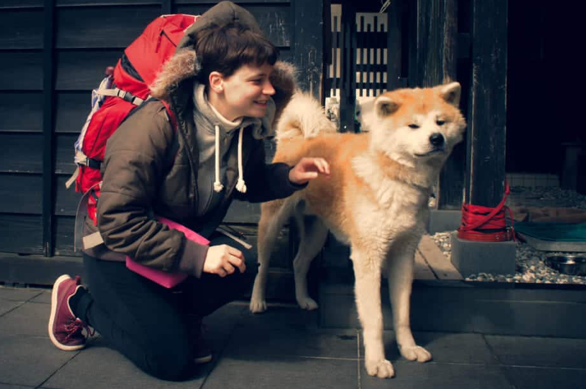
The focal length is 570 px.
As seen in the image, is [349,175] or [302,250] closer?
[349,175]

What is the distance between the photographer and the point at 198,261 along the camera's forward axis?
225cm

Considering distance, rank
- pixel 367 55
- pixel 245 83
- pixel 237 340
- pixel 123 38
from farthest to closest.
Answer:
pixel 367 55
pixel 123 38
pixel 237 340
pixel 245 83

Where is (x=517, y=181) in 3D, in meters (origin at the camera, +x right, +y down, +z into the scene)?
(2.87, -0.16, 7.31)

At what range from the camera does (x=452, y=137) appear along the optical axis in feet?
8.20

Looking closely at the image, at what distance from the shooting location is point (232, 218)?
3.57m

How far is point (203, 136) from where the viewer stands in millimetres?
2460

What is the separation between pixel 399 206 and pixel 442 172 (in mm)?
2771

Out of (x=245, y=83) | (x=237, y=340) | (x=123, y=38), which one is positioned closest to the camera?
(x=245, y=83)

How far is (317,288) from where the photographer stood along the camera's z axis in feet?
11.3

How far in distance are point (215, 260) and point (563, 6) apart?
673 cm

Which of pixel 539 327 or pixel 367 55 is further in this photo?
pixel 367 55

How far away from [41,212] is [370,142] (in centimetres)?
232

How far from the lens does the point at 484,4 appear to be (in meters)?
3.13

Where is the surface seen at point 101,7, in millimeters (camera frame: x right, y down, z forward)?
(-1202, -1174, 3534)

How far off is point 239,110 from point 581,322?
2061 mm

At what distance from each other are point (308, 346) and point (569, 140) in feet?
19.0

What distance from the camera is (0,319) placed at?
3105 millimetres

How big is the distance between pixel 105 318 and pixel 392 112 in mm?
1585

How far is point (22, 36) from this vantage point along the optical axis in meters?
3.63

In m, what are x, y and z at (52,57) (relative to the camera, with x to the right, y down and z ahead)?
(-1.53, -0.87, 3.59)

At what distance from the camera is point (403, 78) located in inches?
249
